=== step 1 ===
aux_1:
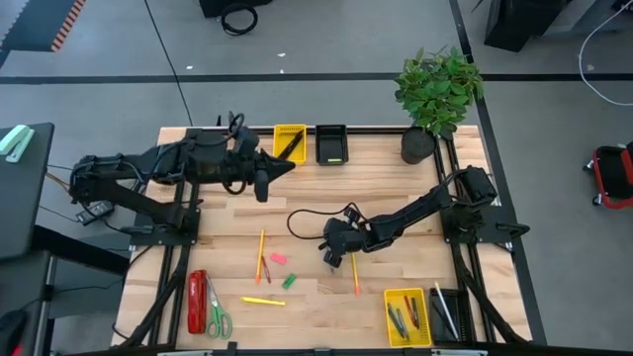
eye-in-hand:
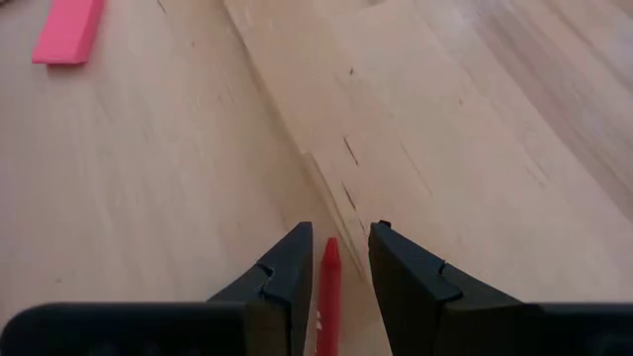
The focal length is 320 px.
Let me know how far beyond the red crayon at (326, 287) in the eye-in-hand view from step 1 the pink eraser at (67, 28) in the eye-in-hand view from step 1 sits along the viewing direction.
approximately 3.6 centimetres
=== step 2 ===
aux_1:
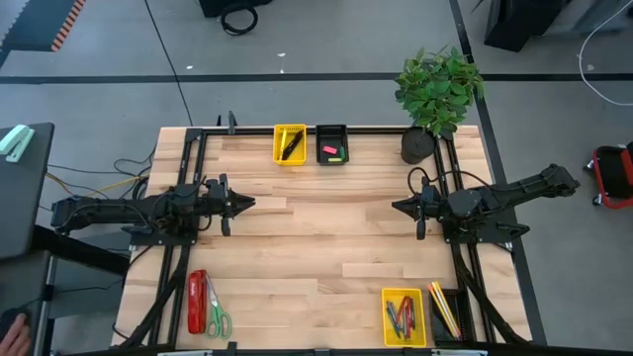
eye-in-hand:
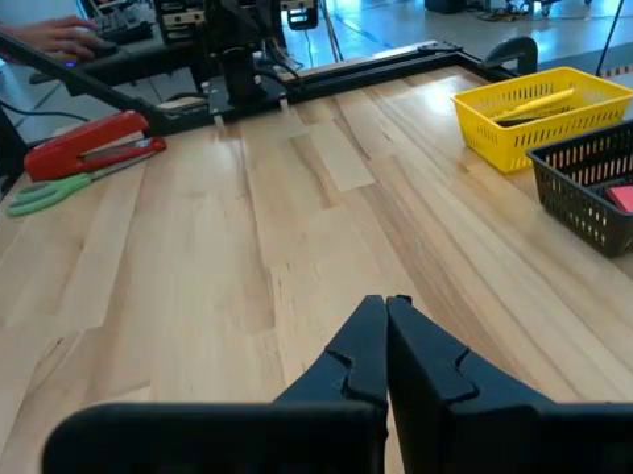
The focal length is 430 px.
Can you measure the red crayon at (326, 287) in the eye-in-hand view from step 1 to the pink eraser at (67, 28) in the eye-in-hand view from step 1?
approximately 17.4 centimetres
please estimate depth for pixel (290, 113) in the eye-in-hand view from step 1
approximately 14.8 centimetres
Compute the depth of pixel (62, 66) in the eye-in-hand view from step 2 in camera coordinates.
approximately 62.3 centimetres
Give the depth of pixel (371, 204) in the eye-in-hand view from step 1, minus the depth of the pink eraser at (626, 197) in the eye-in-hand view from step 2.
-21.8 centimetres
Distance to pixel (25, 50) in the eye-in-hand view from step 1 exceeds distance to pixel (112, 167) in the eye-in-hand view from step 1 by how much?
approximately 2.1 centimetres
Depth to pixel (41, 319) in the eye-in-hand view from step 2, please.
approximately 38.7 centimetres
